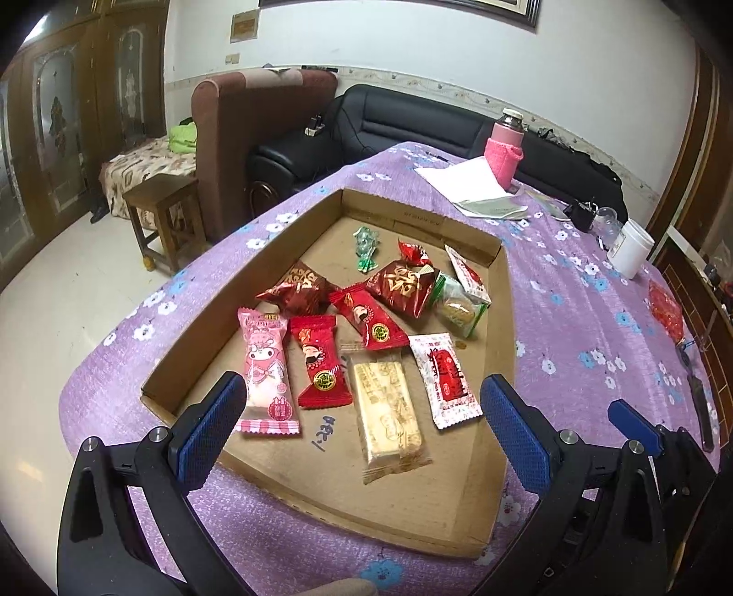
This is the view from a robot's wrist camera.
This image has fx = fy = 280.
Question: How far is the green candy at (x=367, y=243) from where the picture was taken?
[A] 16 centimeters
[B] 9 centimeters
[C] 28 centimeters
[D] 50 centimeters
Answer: [C]

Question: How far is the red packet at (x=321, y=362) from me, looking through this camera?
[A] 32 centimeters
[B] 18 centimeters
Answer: [B]

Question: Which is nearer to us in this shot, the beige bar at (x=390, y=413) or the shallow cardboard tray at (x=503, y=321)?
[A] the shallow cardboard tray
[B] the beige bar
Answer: [B]

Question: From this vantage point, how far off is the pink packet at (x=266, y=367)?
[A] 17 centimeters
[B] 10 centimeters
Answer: [A]

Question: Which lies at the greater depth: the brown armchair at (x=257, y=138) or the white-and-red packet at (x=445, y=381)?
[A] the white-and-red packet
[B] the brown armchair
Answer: [B]

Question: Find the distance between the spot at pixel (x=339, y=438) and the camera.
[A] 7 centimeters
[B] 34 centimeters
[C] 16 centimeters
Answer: [C]

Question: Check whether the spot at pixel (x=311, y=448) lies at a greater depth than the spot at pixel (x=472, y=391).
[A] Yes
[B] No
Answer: [B]

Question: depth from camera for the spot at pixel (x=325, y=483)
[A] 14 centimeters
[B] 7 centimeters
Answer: [A]

